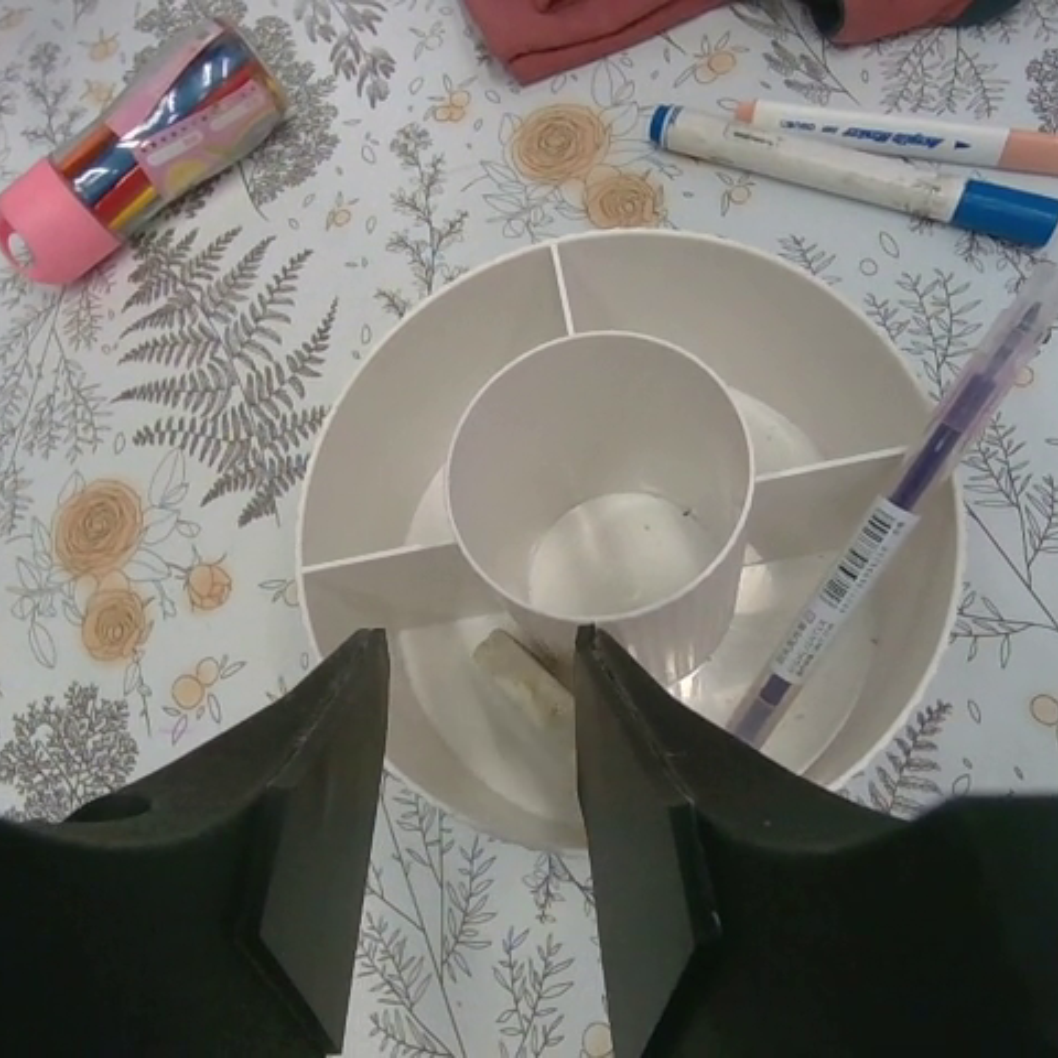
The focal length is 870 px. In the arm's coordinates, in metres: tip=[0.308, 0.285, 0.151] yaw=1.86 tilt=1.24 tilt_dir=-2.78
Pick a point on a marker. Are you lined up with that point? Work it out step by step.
Marker: at (984, 208)
Where the gripper would land if lowered straight down: (553, 729)
Error right in the image ≈ 0.145 m
Error up in the image ≈ 0.170 m
Image right, in the arm's axes = (cos(yaw), sin(yaw)) = (cos(1.86), sin(1.86)) = (-0.285, 0.958)
Image up, in the arm's axes = (-sin(yaw), cos(yaw)) = (-0.958, -0.285)
Move = error right × image right + error up × image up = 0.145 × (-0.285, 0.958) + 0.170 × (-0.958, -0.285) = (-0.204, 0.090) m
Goal = tip + move = (0.308, 0.285) + (-0.204, 0.090) = (0.104, 0.375) m
Distance to move = √((-0.204)² + 0.090²) = 0.223 m
Lined up (within 0.02 m)? 0.223 ≥ 0.02, so no
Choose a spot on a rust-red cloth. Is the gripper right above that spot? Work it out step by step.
Rust-red cloth: at (543, 38)
Where the gripper would land if lowered straight down: (553, 729)
Error right in the image ≈ 0.001 m
Error up in the image ≈ 0.275 m
Image right, in the arm's axes = (cos(yaw), sin(yaw)) = (cos(1.86), sin(1.86)) = (-0.285, 0.958)
Image up, in the arm's axes = (-sin(yaw), cos(yaw)) = (-0.958, -0.285)
Move = error right × image right + error up × image up = 0.001 × (-0.285, 0.958) + 0.275 × (-0.958, -0.285) = (-0.264, -0.077) m
Goal = tip + move = (0.308, 0.285) + (-0.264, -0.077) = (0.044, 0.208) m
Distance to move = √((-0.264)² + (-0.077)²) = 0.275 m
Lined up (within 0.02 m)? 0.275 ≥ 0.02, so no
